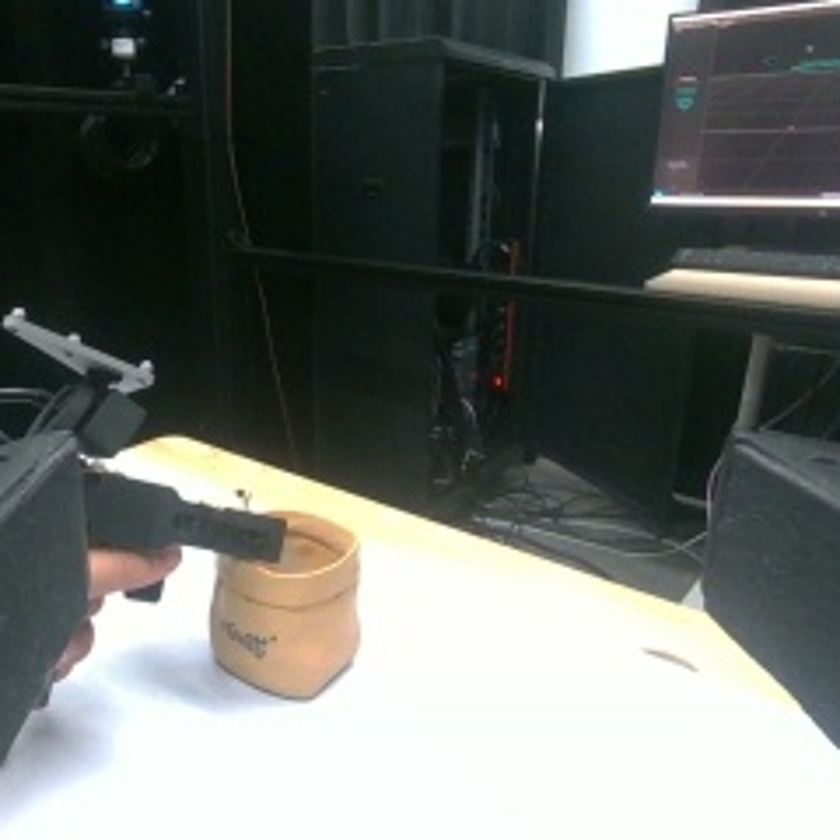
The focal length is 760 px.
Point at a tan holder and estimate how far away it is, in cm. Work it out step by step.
Position in the image: (281, 617)
Edges: (215, 605), (355, 605)
Span in pixels = 355 - 215 = 140 px
True span ≈ 7.4 cm
Depth = focal length * true span / span in pixels = 760 * 7.4 / 140 = 40.2 cm
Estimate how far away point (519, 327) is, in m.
2.219
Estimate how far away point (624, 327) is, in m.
1.871
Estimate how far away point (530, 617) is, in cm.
47.3
